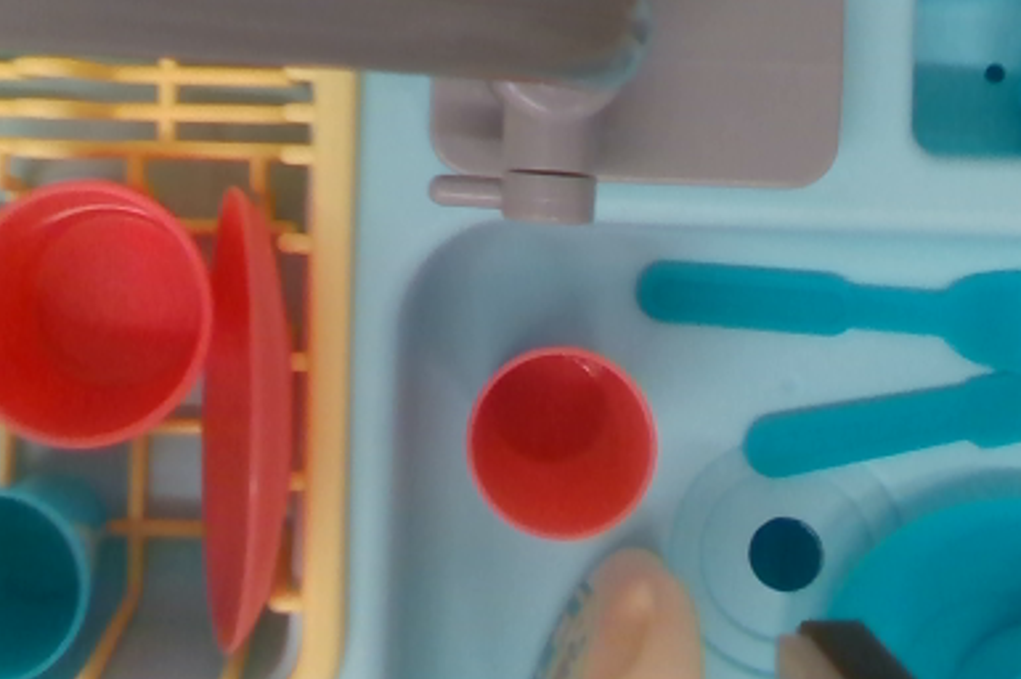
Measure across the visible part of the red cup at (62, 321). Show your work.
True size ≈ 5.7 cm
Opposite edges: (62, 184), (62, 446)
Apparent size = 446 − 184 = 262 px
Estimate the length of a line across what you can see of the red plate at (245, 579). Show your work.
True size ≈ 9.0 cm
Opposite edges: (246, 194), (246, 640)
Apparent size = 640 − 194 = 446 px
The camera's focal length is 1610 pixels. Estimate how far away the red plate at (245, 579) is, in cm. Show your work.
Depth = focal length × true size ÷ apparent size = 1610 × 9.0 ÷ 446 = 32.5 cm
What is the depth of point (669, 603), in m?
0.35
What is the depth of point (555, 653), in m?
0.38
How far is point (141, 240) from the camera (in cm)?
39.2
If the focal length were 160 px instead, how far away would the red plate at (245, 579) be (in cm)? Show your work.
Depth = focal length × true size ÷ apparent size = 160 × 9.0 ÷ 446 = 3.2 cm
